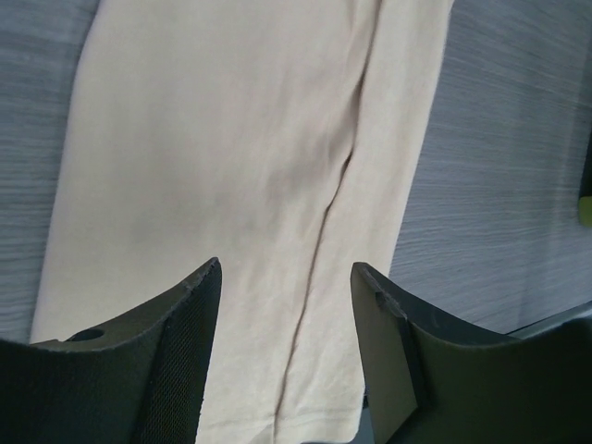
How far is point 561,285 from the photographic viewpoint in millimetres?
516

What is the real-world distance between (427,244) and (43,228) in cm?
28.2

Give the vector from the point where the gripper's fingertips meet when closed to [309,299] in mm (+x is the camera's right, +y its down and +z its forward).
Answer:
(12, 35, 108)

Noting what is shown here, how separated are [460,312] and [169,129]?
0.334 m

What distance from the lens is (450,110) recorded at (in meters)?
0.304

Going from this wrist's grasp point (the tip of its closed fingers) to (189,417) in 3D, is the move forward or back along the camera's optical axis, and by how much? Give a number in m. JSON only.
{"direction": "back", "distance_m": 0.048}

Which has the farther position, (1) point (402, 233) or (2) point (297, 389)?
(1) point (402, 233)

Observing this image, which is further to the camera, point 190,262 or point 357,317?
point 190,262

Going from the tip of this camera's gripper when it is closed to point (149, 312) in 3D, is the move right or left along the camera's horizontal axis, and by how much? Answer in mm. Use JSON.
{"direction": "left", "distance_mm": 34}

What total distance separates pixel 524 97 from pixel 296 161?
28.1 centimetres

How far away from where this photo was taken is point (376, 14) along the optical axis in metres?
0.242

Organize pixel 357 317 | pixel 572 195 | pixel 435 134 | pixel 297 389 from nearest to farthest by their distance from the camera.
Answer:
pixel 357 317 < pixel 297 389 < pixel 435 134 < pixel 572 195

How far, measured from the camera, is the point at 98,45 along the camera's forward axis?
161 mm

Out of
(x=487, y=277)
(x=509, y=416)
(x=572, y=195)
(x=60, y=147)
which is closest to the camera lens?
(x=509, y=416)

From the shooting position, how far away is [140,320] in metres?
0.085

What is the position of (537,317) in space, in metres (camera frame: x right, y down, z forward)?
(0.329, 0.128, 0.491)

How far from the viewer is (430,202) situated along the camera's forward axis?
31.3cm

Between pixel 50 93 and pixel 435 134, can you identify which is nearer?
pixel 50 93

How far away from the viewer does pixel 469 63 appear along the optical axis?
0.306m

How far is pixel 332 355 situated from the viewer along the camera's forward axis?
283mm

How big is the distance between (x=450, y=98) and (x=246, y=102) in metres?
0.188

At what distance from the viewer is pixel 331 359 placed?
0.283m

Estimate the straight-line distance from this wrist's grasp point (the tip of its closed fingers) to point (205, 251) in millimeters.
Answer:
77

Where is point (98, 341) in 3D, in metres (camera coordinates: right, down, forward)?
(-0.038, 0.023, 0.069)

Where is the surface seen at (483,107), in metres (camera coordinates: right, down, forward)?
(0.170, -0.106, 0.329)

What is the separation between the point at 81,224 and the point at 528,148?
0.422 m

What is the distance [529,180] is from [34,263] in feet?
1.493
